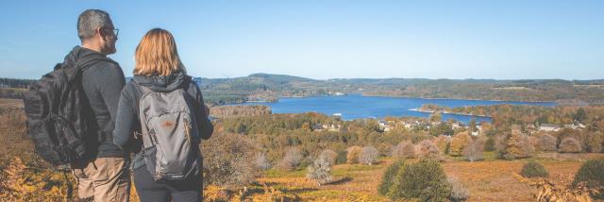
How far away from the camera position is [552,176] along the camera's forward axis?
5.38 metres

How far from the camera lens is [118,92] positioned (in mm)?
2871

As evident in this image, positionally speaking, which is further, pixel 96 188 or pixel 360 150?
pixel 360 150

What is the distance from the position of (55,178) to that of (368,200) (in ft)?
29.4

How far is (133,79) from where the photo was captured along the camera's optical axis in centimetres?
275

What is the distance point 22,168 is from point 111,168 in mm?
2828

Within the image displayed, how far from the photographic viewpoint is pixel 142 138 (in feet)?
9.04

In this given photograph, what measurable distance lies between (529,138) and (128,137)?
78295 millimetres

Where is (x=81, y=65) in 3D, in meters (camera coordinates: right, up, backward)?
(-1.54, 0.25, -2.83)

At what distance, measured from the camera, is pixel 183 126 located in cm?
261

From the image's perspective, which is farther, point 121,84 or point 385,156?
point 385,156

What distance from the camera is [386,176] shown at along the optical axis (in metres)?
24.8

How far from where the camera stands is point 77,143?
2797 mm

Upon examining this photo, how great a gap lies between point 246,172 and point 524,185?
23276mm

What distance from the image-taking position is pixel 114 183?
3111 millimetres

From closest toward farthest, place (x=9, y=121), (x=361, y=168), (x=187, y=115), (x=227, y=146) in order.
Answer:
(x=187, y=115) → (x=227, y=146) → (x=9, y=121) → (x=361, y=168)

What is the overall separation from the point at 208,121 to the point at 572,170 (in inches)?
1840

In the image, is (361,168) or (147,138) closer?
(147,138)

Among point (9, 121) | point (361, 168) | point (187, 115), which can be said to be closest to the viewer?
point (187, 115)

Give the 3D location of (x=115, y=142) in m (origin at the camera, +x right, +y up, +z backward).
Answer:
(-1.27, -0.28, -2.78)

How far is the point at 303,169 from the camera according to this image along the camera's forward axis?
5991 cm

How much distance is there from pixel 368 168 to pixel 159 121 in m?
52.7

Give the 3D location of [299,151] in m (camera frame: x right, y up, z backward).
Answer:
(-0.41, -8.84, -71.12)
